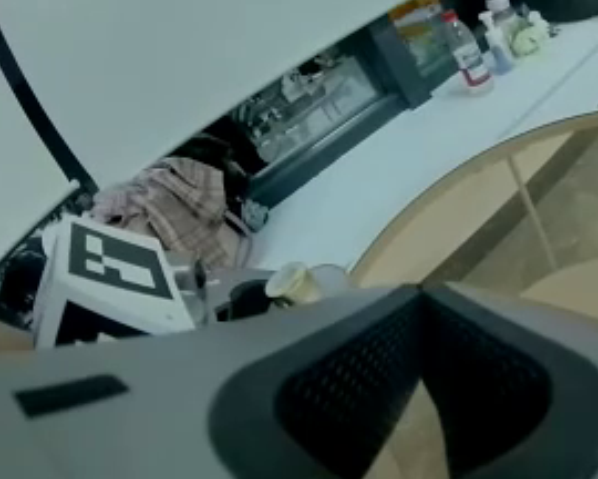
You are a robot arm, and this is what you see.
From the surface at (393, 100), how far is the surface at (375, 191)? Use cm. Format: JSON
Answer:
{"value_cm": 36.5}
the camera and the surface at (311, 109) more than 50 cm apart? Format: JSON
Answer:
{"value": true}
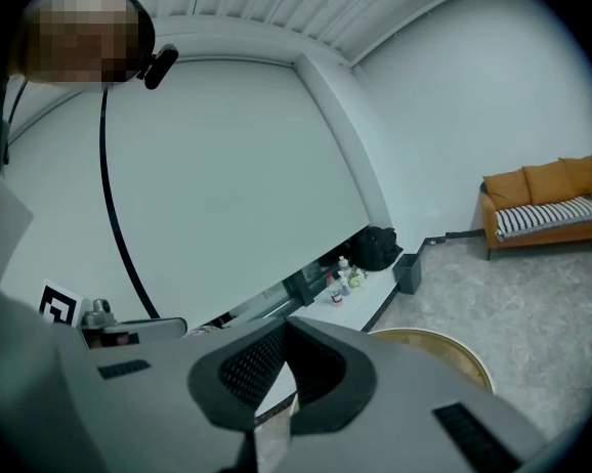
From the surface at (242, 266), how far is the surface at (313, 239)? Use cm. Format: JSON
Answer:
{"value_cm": 50.9}
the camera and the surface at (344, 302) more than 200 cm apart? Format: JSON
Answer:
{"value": false}
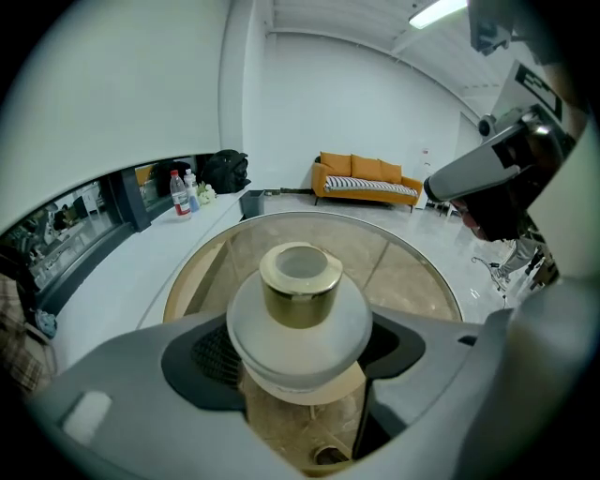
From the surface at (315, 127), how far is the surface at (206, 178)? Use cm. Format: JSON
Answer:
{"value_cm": 181.8}
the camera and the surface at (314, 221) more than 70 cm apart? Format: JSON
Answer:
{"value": false}
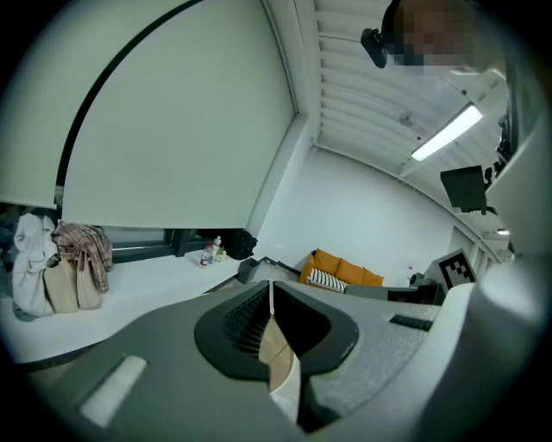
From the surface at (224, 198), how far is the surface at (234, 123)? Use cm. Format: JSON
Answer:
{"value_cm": 64.7}
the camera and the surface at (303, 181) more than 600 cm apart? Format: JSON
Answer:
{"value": false}
